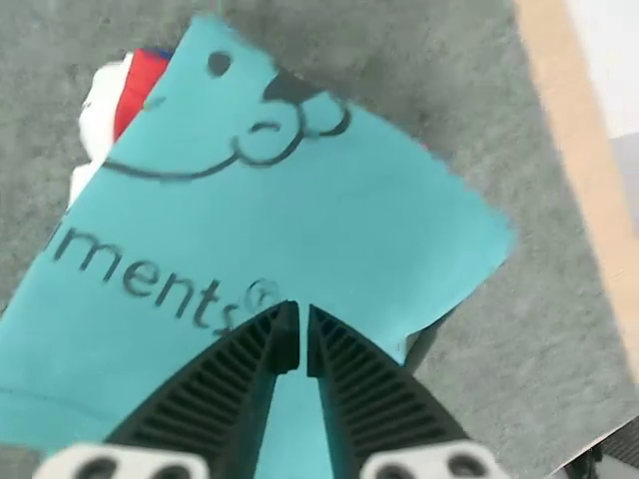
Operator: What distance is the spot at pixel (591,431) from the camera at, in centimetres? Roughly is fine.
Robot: 32 centimeters
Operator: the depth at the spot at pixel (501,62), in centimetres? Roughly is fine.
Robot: 30 centimeters
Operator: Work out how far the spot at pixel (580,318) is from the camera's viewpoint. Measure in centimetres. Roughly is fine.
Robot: 32 centimeters
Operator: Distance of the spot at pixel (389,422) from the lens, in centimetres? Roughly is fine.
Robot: 9 centimeters
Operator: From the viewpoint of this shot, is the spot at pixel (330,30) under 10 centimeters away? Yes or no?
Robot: No
